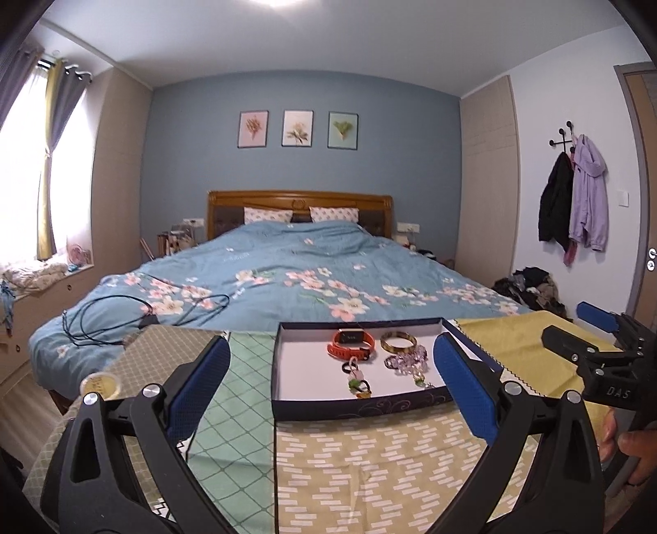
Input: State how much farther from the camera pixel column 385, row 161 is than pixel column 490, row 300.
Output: ~155.1 cm.
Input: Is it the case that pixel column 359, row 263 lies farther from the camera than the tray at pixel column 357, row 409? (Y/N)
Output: Y.
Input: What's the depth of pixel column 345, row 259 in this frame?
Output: ~146.4 cm.
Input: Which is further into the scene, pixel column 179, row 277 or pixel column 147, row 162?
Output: Pixel column 147, row 162.
